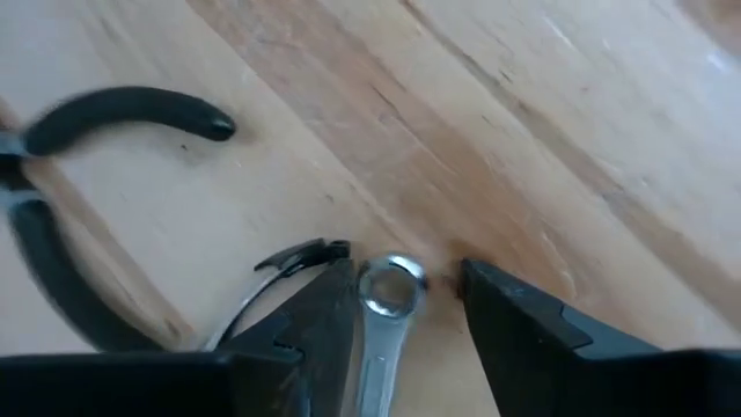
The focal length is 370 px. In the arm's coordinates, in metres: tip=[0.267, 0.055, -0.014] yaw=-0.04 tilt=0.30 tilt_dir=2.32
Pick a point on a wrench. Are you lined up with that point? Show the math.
Wrench: pixel (384, 304)
Going straight down, the gripper lands at: (413, 273)
Gap right in the image ~ -0.007 m
Gap up in the image ~ -0.007 m
Image right, in the arm's axes = (cos(yaw), sin(yaw)) = (cos(-0.04), sin(-0.04)) = (0.999, -0.040)
Image up, in the arm's axes = (-sin(yaw), cos(yaw)) = (0.040, 0.999)
Move = gap right * image right + gap up * image up = -0.007 * (0.999, -0.040) + (-0.007) * (0.040, 0.999) = (-0.007, -0.007) m
New position = tip + move = (0.267, 0.055) + (-0.007, -0.007) = (0.260, 0.048) m
Distance to move = sqrt((-0.007)**2 + (-0.007)**2) = 0.010 m
Lined up (within 0.02 m)? 0.010 < 0.02, so yes
